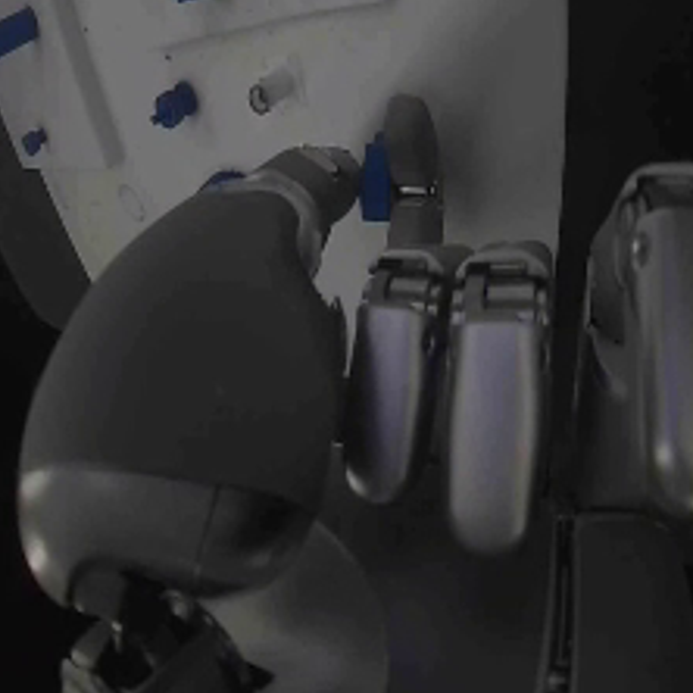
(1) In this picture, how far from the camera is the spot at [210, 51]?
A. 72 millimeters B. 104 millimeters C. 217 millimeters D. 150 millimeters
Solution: D
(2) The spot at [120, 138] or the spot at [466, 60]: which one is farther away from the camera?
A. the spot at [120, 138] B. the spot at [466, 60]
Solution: A
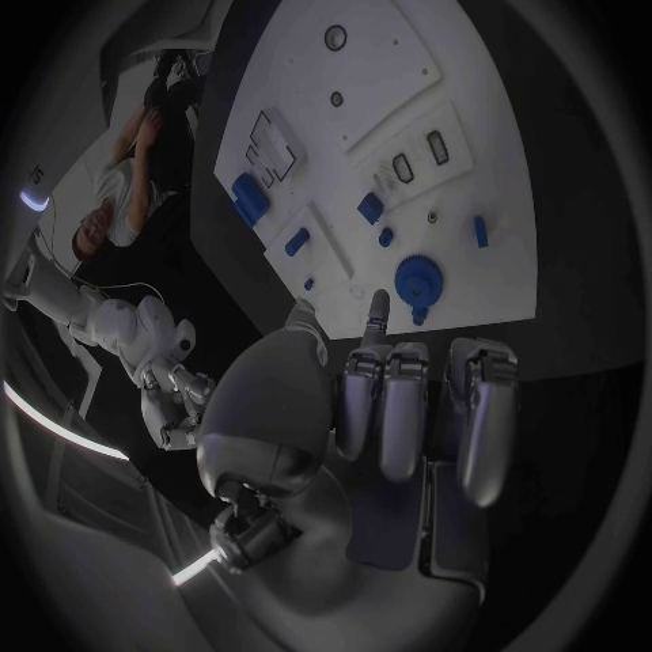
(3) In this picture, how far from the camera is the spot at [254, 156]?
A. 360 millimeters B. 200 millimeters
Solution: B
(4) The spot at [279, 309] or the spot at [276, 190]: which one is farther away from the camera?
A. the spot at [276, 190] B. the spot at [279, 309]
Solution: B
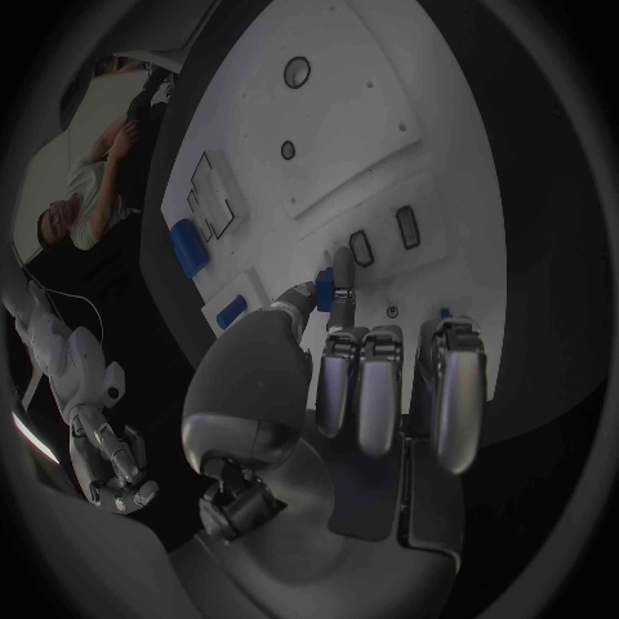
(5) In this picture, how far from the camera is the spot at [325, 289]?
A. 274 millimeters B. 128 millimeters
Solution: B
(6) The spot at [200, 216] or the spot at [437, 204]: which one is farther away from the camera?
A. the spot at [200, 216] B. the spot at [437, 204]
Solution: A
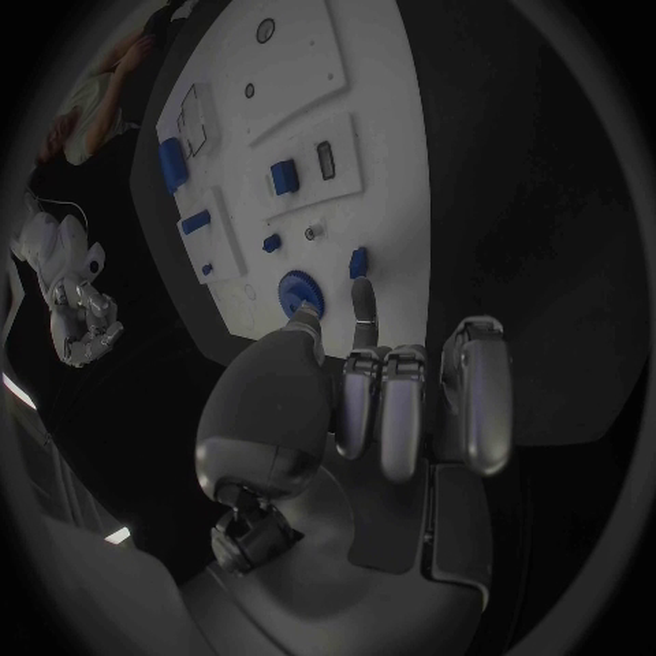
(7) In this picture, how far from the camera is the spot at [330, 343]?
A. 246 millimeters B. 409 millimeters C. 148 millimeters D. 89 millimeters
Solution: A
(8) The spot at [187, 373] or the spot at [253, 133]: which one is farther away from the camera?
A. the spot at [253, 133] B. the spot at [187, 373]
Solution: B
